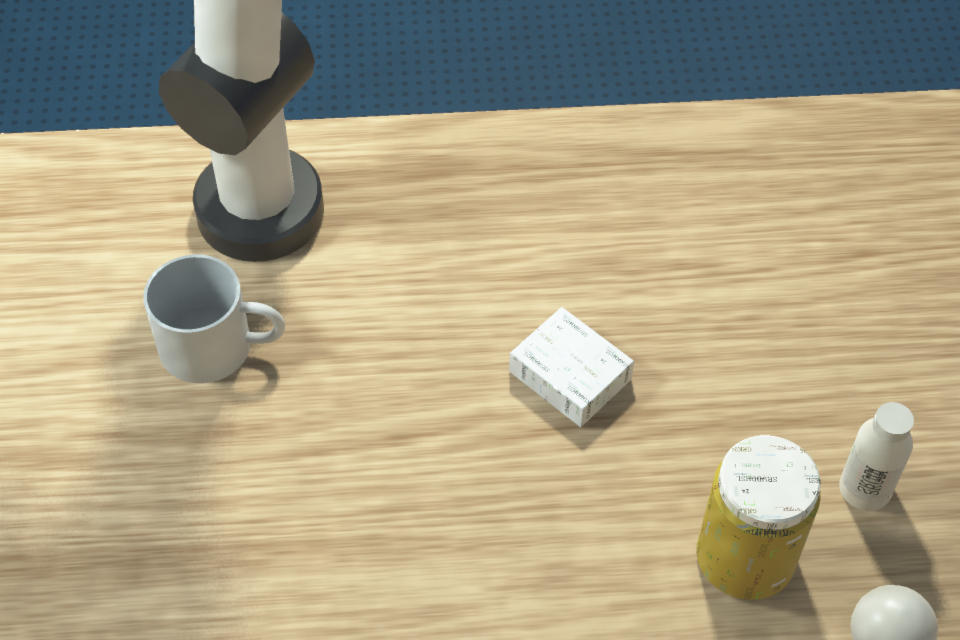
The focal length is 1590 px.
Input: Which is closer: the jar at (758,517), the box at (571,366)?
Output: The nearer one is the jar.
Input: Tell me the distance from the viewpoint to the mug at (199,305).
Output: 1.46 m, roughly.
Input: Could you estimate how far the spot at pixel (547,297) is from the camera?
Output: Looks like 1.48 m.
